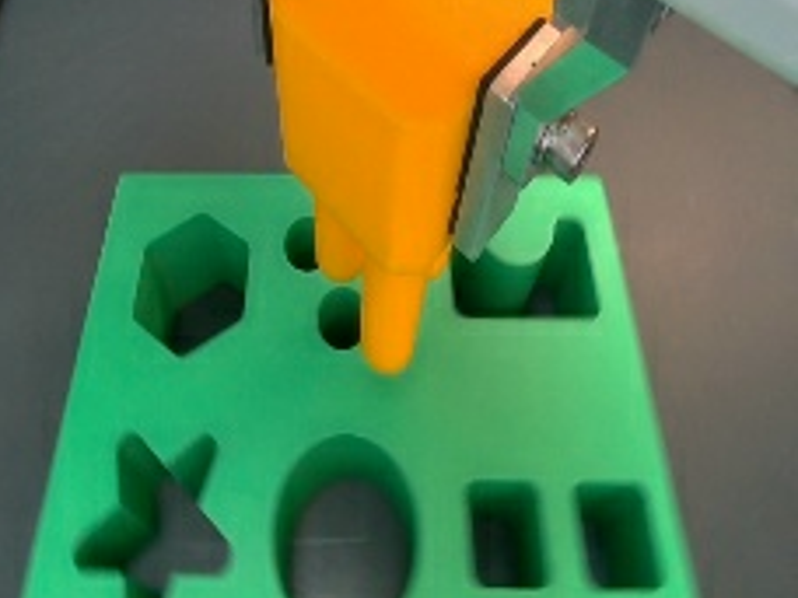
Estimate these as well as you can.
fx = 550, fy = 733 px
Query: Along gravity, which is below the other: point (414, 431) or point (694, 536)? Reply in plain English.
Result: The one that's lower is point (694, 536).
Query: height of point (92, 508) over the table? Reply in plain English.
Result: Point (92, 508) is 4.9 cm above the table.
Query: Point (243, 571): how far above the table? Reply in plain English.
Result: Measured up from the table, point (243, 571) is at 4.9 cm.
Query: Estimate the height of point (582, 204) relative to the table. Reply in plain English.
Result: Measured up from the table, point (582, 204) is at 4.9 cm.
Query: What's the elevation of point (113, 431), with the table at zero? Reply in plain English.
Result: Measured up from the table, point (113, 431) is at 4.8 cm.
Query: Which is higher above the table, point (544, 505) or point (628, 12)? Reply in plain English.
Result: Of point (544, 505) and point (628, 12), point (628, 12) is higher.
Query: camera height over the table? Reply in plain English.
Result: The lens's height over the table is 25.5 cm.
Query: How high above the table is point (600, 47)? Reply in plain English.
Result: Point (600, 47) is 19.1 cm above the table.
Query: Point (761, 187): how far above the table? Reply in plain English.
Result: Point (761, 187) is 0.0 cm above the table.
